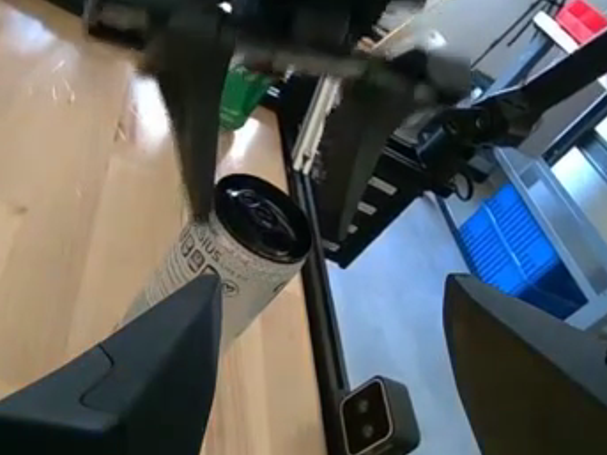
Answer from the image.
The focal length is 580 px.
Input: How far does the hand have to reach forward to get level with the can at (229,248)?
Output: 12.9 cm
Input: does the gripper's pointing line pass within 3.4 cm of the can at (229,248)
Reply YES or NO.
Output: NO
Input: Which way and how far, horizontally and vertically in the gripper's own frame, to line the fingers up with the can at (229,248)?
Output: left 3.1 cm, then down 5.0 cm
